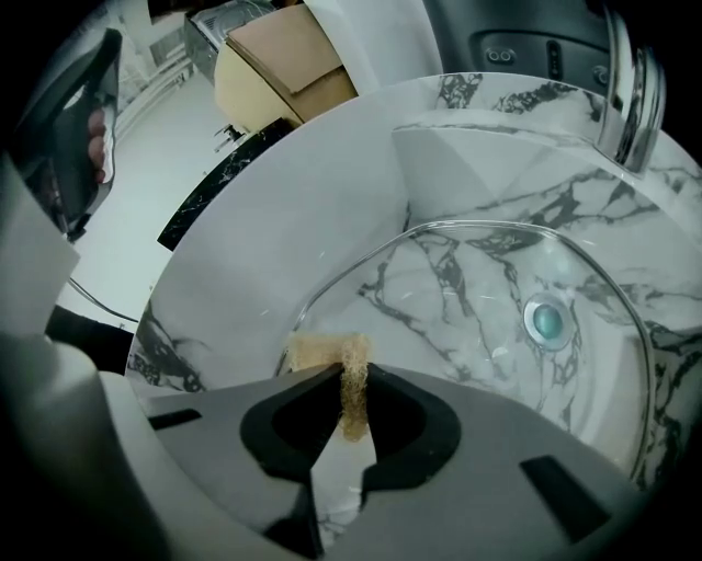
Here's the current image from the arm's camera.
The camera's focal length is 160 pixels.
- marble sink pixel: (330,198)
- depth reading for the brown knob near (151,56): Can't see any brown knob
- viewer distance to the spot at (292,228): 116 mm
